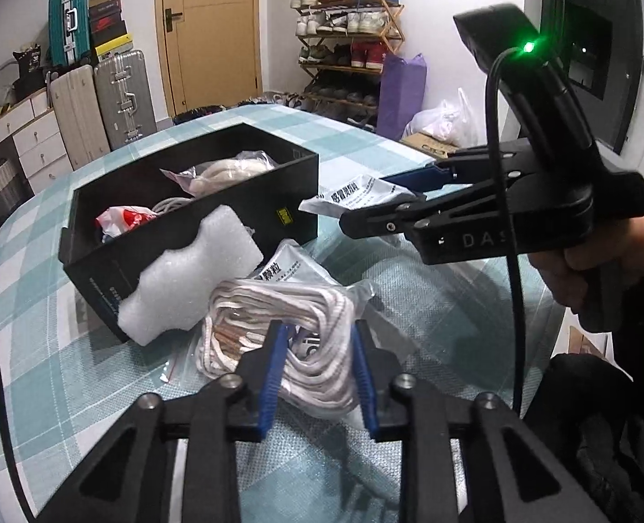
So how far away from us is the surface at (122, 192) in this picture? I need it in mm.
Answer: 195 millimeters
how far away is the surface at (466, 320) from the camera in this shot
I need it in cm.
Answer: 17.4 centimeters
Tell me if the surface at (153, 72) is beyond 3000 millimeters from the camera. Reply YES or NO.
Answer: NO
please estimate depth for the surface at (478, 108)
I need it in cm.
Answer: 110.6 centimeters
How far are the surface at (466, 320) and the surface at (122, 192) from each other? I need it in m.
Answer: 0.297 meters
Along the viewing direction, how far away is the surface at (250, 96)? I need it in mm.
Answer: 2256 millimeters
